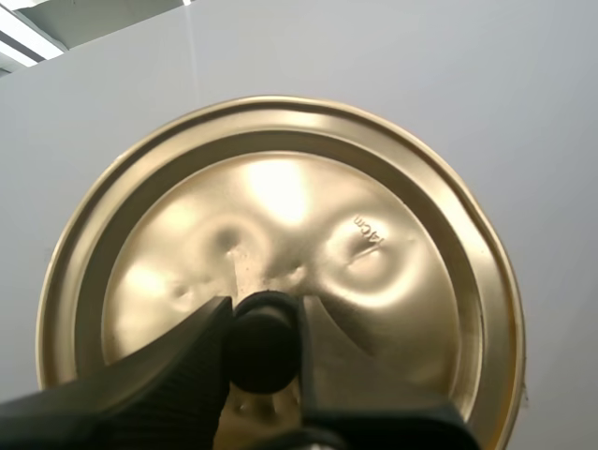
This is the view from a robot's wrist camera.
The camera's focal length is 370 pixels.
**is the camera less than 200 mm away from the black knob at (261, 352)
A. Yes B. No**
A

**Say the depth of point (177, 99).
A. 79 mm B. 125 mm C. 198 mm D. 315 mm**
D

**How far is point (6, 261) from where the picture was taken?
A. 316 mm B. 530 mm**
A

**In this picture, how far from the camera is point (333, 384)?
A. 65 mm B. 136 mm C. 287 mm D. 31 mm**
A

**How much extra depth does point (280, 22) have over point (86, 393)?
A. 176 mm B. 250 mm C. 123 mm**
B

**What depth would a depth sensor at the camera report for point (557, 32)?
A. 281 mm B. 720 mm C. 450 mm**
A

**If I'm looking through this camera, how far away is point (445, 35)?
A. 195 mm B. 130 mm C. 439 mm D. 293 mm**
D

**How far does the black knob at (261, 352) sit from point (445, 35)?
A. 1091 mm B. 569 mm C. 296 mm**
C

